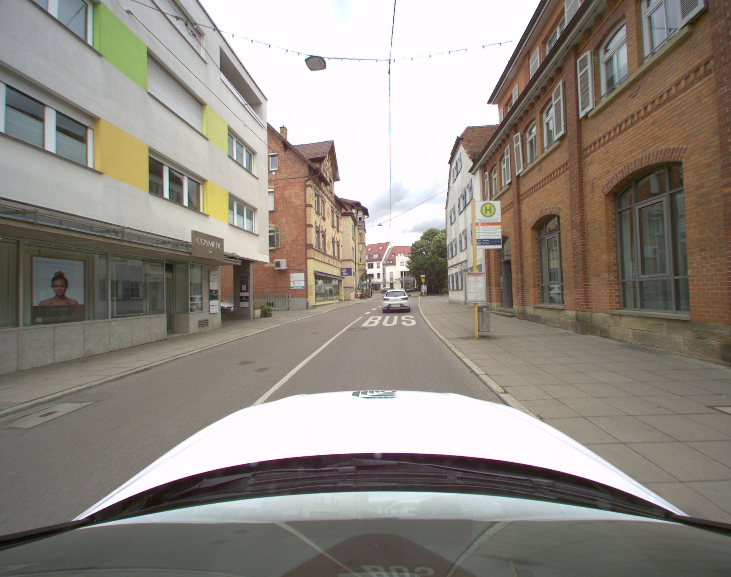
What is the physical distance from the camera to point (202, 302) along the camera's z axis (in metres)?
10.4

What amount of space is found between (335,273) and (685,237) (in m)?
25.8

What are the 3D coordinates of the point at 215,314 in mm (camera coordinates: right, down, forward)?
(-6290, 1126, 11115)

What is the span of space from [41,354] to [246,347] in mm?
3957

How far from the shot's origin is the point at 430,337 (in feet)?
27.7

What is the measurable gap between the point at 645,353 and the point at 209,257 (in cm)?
1165

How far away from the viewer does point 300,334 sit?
9776mm

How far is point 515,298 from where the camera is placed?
11747mm

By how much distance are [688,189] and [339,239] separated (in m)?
28.3

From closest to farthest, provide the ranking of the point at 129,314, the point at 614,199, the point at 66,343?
the point at 66,343
the point at 614,199
the point at 129,314

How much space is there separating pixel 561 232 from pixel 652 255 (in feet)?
8.24

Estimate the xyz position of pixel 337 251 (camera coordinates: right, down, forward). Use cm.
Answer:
(-376, -397, 3114)

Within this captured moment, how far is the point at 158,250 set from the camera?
24.4 ft

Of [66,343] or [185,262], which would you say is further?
[185,262]

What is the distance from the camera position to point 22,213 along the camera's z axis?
5.53 metres

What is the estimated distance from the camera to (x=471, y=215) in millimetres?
7877

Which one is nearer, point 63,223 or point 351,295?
point 63,223

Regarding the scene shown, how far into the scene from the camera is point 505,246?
1465 cm

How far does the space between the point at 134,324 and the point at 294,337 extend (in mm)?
4412

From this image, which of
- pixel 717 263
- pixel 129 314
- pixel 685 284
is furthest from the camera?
pixel 129 314

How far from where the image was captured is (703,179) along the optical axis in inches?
187

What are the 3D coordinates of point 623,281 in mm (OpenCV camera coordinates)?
(6163, -140, 6652)

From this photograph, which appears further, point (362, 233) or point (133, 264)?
point (362, 233)
